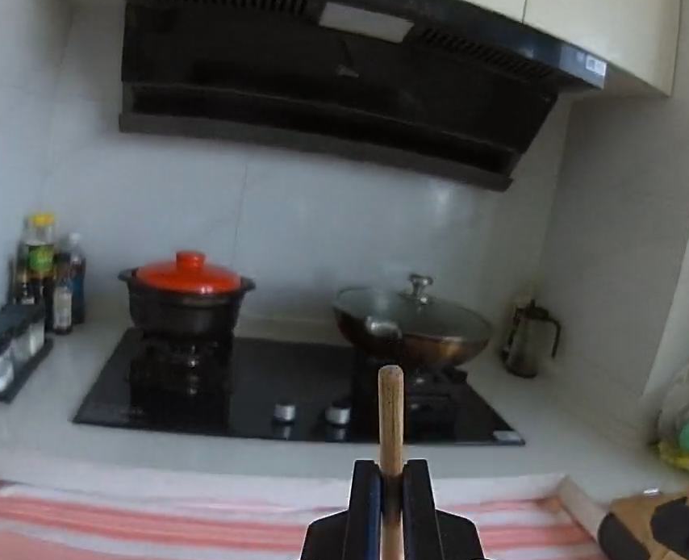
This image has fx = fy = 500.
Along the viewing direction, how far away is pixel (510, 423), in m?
0.894 metres.

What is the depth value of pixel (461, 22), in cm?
Somewhere near 74.9 centimetres.

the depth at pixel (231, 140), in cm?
That's 108.2 centimetres.

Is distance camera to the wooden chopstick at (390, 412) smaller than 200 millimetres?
Yes

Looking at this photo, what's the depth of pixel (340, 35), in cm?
Its depth is about 87.3 centimetres.

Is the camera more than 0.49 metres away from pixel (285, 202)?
Yes

